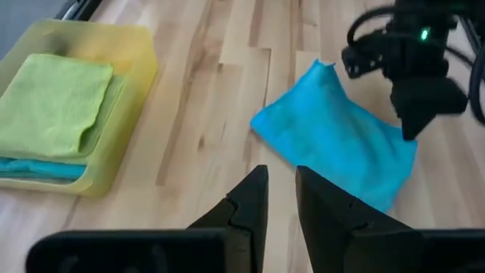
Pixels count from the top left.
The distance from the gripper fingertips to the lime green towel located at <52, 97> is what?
36.9 centimetres.
